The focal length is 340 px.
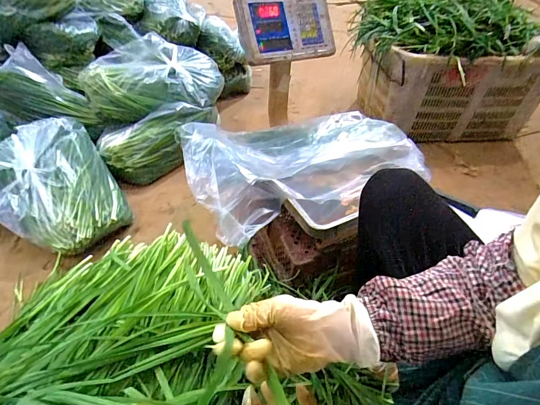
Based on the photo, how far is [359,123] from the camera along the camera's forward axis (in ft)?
2.729

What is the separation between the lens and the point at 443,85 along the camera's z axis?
1.149 meters

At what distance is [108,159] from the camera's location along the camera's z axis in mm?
1135

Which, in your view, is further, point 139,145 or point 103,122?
point 103,122

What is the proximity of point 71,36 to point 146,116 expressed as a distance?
363 millimetres

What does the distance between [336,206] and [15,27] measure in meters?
1.178

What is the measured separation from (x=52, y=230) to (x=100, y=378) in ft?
1.906

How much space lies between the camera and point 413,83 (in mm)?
1135

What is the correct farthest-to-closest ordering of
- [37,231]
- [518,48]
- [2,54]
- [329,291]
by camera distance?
[2,54] → [518,48] → [37,231] → [329,291]

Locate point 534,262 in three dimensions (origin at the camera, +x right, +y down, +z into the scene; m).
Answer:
(0.224, 0.051, 0.273)

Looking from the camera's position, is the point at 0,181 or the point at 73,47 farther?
the point at 73,47

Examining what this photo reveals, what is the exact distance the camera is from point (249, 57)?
0.805 meters

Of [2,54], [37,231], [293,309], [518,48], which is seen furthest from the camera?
[2,54]

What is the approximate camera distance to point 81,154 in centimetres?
96.0

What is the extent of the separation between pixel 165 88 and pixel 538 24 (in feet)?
4.362

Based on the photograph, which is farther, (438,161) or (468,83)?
(438,161)

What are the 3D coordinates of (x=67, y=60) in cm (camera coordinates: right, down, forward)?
(-71.1, -50.1, 124.4)

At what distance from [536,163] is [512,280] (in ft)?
4.312

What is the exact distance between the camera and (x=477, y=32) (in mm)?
1053

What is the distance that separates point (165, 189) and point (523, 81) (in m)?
1.301

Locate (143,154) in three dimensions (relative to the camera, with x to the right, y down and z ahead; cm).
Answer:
(-41.1, -15.7, 113.3)

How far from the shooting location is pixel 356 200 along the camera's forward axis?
742mm

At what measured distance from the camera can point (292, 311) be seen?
33.7 cm
